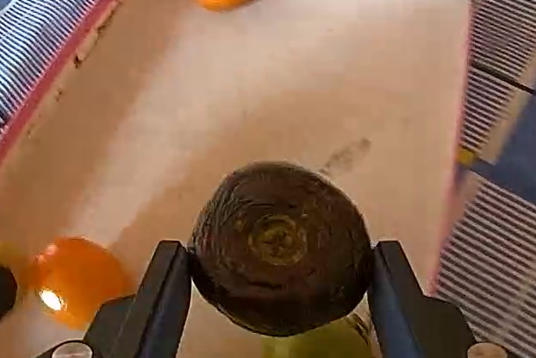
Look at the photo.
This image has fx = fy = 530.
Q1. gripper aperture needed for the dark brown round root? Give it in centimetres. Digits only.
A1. 3.9

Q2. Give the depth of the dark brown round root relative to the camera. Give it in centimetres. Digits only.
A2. 10.7

